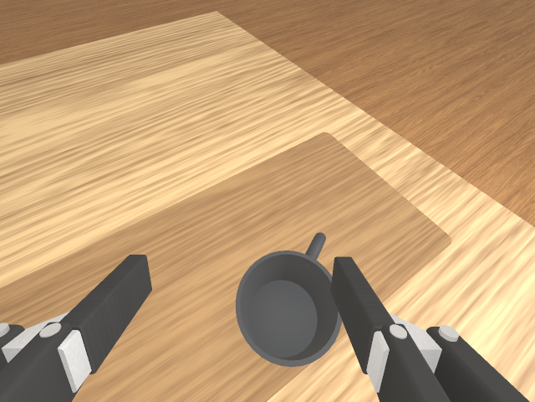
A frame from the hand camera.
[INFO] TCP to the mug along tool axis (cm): 8.0
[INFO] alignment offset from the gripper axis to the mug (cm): right: 3.4 and down: 9.5
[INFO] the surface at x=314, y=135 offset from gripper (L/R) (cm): right: 8.9
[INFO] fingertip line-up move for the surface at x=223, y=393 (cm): left: 2.3 and down: 13.8
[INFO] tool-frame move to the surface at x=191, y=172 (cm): left: 8.9, up: 0.7 and forward: 21.5
